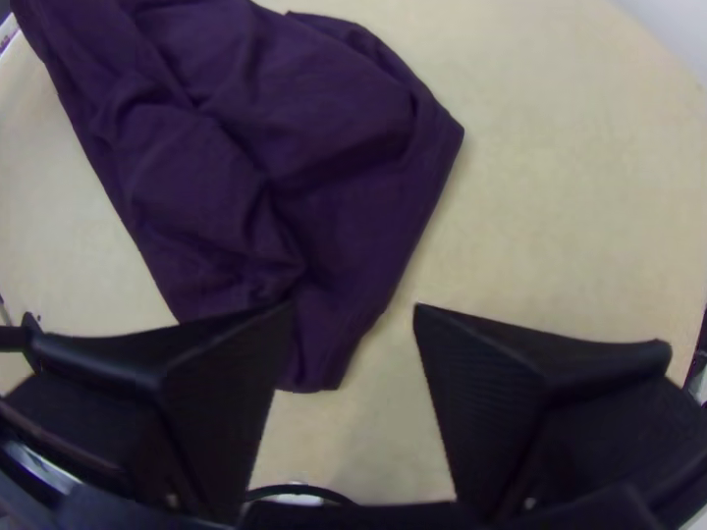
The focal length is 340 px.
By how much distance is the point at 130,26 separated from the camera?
0.20m

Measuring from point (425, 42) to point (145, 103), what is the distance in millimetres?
246

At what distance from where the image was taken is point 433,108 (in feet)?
0.70

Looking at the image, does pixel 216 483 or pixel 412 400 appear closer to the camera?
pixel 216 483

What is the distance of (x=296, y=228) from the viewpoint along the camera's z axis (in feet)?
0.71

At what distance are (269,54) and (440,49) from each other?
5.88 inches

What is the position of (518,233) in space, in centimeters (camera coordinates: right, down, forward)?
(12.1, -2.1, 22.5)

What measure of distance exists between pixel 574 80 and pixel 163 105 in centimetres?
36.9

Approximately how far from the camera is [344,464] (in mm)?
211

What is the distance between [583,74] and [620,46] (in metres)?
0.11

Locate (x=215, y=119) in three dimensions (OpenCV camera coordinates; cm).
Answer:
(-9.8, -10.0, 20.7)

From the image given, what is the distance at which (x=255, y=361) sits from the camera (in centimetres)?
8.0

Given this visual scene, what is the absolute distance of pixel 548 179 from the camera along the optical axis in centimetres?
22.9

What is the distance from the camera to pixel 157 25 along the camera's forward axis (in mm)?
214

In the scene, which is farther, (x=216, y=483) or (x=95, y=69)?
(x=95, y=69)

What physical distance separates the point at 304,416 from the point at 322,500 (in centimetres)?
6.9

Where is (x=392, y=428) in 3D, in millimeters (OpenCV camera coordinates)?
(26, 114, 214)

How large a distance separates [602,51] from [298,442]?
480 millimetres

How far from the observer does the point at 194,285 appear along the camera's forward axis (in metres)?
0.20

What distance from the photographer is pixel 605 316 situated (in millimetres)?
214
